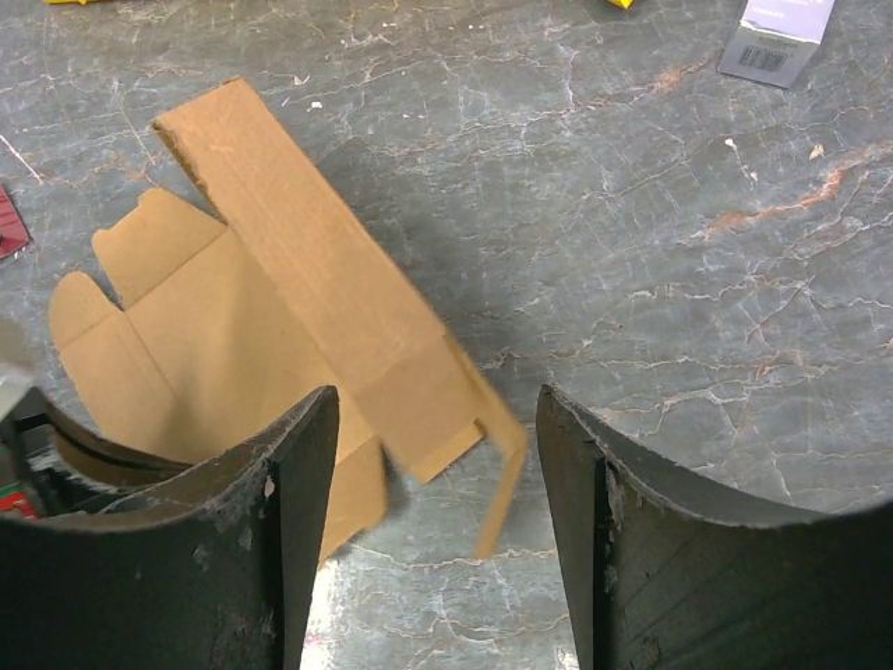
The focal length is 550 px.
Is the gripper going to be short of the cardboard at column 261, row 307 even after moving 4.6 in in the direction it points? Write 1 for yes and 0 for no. 1
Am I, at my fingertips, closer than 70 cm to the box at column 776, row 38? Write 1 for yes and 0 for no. 1
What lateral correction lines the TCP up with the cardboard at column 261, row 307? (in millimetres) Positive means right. -110
